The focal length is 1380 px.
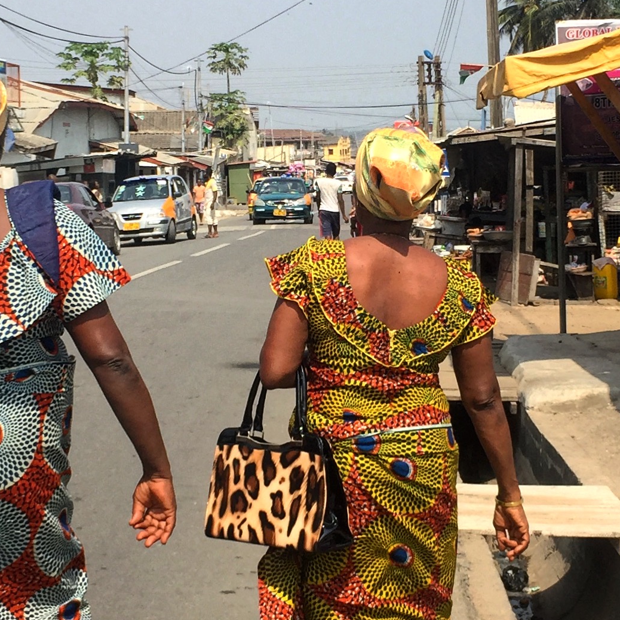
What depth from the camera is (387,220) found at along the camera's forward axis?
3.58 meters

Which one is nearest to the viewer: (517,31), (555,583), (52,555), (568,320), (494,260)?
(52,555)

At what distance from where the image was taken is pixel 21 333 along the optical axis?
3.01m

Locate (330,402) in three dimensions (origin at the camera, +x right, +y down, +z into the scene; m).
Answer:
(0.05, 0.24, 3.51)

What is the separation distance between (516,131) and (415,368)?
14.4m

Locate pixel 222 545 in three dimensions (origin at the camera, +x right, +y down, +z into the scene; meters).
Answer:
(-0.42, 1.13, 6.59)

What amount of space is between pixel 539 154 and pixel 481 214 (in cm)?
319

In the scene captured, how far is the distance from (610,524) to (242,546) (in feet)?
5.68

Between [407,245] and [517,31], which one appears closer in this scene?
[407,245]

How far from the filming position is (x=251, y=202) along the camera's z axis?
162 feet

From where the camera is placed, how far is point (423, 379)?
3.54 metres

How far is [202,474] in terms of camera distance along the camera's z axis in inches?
309

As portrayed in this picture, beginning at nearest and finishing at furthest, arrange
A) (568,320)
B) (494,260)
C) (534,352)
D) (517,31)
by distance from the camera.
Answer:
(534,352) → (568,320) → (494,260) → (517,31)

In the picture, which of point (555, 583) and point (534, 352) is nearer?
point (555, 583)

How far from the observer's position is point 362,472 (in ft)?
11.4

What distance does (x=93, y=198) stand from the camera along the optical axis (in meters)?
27.6

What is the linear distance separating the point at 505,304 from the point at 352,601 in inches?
560

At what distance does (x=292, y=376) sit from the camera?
355 centimetres

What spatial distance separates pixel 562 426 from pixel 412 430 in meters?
5.87

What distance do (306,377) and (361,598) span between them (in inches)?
23.1

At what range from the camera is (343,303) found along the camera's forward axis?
137 inches

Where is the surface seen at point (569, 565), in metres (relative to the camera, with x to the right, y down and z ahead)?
(1.38, 1.35, 7.27)

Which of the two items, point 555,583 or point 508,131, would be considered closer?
point 555,583
